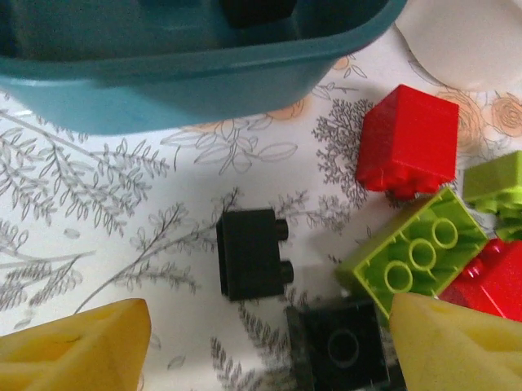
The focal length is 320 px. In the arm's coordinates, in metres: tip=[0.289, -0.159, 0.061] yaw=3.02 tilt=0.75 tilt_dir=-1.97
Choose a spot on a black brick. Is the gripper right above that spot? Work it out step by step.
Black brick: at (251, 252)
Spot straight below the gripper: (243, 303)
Gap right in the image ≈ -0.002 m
Gap up in the image ≈ 0.019 m
Image right, in the arm's axes = (cos(yaw), sin(yaw)) = (cos(3.02), sin(3.02)) = (-0.993, 0.121)
Image up, in the arm's axes = (-sin(yaw), cos(yaw)) = (-0.121, -0.993)
Move = gap right × image right + gap up × image up = -0.002 × (-0.993, 0.121) + 0.019 × (-0.121, -0.993) = (0.000, -0.019) m
Target = tip + move = (0.289, -0.159) + (0.000, -0.019) = (0.289, -0.178) m
Distance to move = √(0.000² + (-0.019)²) = 0.019 m
Lined up (within 0.02 m)? 0.019 < 0.02, so yes
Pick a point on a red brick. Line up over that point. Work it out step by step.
Red brick: at (408, 140)
Spot straight below the gripper: (243, 303)
Gap right in the image ≈ 0.065 m
Gap up in the image ≈ 0.066 m
Image right, in the arm's axes = (cos(yaw), sin(yaw)) = (cos(3.02), sin(3.02)) = (-0.993, 0.121)
Image up, in the arm's axes = (-sin(yaw), cos(yaw)) = (-0.121, -0.993)
Move = gap right × image right + gap up × image up = 0.065 × (-0.993, 0.121) + 0.066 × (-0.121, -0.993) = (-0.073, -0.058) m
Target = tip + move = (0.289, -0.159) + (-0.073, -0.058) = (0.216, -0.217) m
Distance to move = √((-0.073)² + (-0.058)²) = 0.093 m
Lined up before moving (within 0.02 m)? 0.093 ≥ 0.02, so no
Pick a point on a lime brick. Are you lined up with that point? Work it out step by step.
Lime brick: at (412, 257)
Spot straight below the gripper: (243, 303)
Gap right in the image ≈ 0.068 m
Gap up in the image ≈ 0.018 m
Image right, in the arm's axes = (cos(yaw), sin(yaw)) = (cos(3.02), sin(3.02)) = (-0.993, 0.121)
Image up, in the arm's axes = (-sin(yaw), cos(yaw)) = (-0.121, -0.993)
Move = gap right × image right + gap up × image up = 0.068 × (-0.993, 0.121) + 0.018 × (-0.121, -0.993) = (-0.070, -0.010) m
Target = tip + move = (0.289, -0.159) + (-0.070, -0.010) = (0.219, -0.169) m
Distance to move = √((-0.070)² + (-0.010)²) = 0.071 m
Lined up (within 0.02 m)? 0.071 ≥ 0.02, so no
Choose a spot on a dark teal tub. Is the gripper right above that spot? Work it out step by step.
Dark teal tub: at (188, 73)
Spot straight below the gripper: (243, 303)
Gap right in the image ≈ -0.027 m
Gap up in the image ≈ 0.062 m
Image right, in the arm's axes = (cos(yaw), sin(yaw)) = (cos(3.02), sin(3.02)) = (-0.993, 0.121)
Image up, in the arm's axes = (-sin(yaw), cos(yaw)) = (-0.121, -0.993)
Move = gap right × image right + gap up × image up = -0.027 × (-0.993, 0.121) + 0.062 × (-0.121, -0.993) = (0.019, -0.065) m
Target = tip + move = (0.289, -0.159) + (0.019, -0.065) = (0.308, -0.224) m
Distance to move = √(0.019² + (-0.065)²) = 0.068 m
Lined up (within 0.02 m)? 0.068 ≥ 0.02, so no
